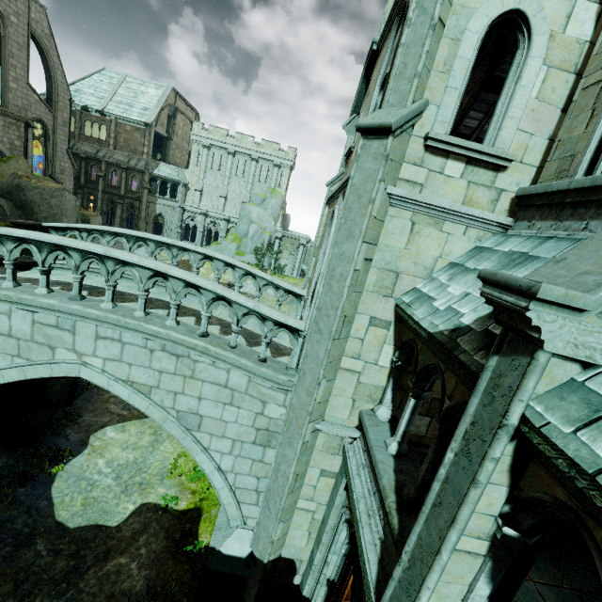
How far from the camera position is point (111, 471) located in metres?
10.3

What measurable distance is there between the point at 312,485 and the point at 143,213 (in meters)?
41.0

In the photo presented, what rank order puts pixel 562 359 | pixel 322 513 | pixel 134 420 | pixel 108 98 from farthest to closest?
pixel 108 98
pixel 134 420
pixel 322 513
pixel 562 359

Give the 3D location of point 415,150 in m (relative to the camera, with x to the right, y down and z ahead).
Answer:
(1.91, -2.52, 5.02)

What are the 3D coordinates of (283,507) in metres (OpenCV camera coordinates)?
(-0.37, 4.37, 6.38)

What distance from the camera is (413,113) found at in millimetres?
4629

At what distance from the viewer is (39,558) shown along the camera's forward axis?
25.2ft

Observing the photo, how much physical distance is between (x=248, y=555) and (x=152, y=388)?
4540 mm

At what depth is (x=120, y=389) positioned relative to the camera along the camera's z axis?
6512 mm

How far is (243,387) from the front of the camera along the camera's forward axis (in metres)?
6.47

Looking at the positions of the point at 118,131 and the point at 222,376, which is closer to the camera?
the point at 222,376

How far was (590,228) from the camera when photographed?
376 cm

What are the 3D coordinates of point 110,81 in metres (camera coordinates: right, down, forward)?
(-24.60, -28.37, 38.88)

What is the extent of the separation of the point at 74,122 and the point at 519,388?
5138cm

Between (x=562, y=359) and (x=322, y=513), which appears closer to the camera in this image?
(x=562, y=359)

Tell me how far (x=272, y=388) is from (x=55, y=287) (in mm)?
6014

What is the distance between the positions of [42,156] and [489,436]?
41.0m

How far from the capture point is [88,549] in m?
8.14

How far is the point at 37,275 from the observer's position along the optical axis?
8.32 meters

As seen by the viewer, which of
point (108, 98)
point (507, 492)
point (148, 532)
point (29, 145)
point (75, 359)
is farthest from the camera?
point (108, 98)

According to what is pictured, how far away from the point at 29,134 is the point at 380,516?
1505 inches

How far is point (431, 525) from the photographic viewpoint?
9.77 ft

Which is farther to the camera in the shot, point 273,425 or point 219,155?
point 219,155
